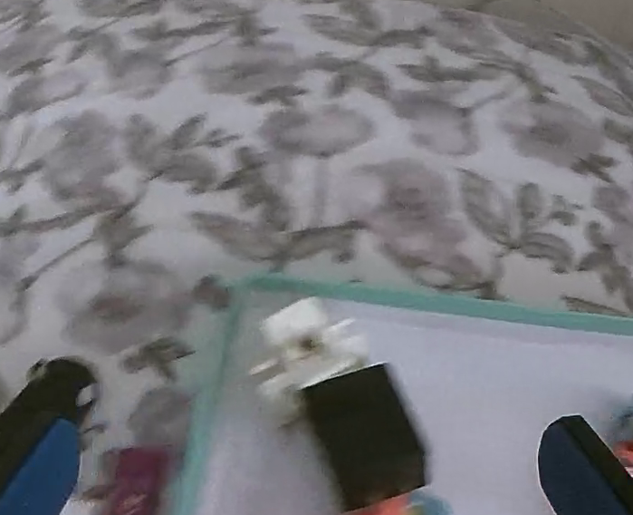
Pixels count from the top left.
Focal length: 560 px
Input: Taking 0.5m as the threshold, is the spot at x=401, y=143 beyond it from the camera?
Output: No.
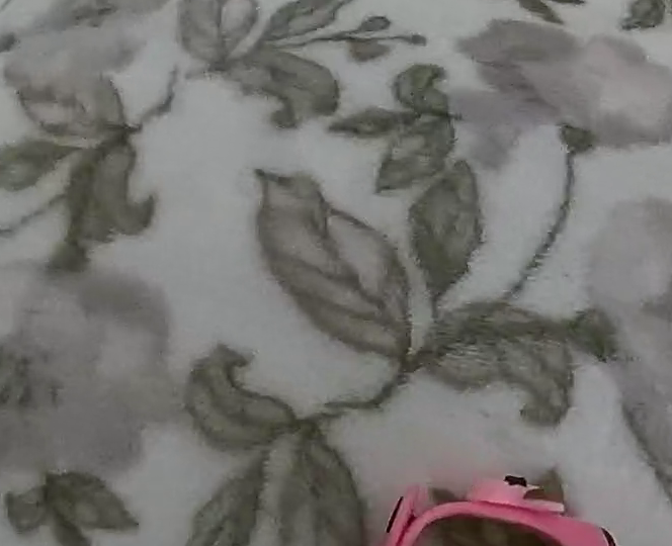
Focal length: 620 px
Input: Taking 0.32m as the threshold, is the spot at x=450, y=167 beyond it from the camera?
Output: No.
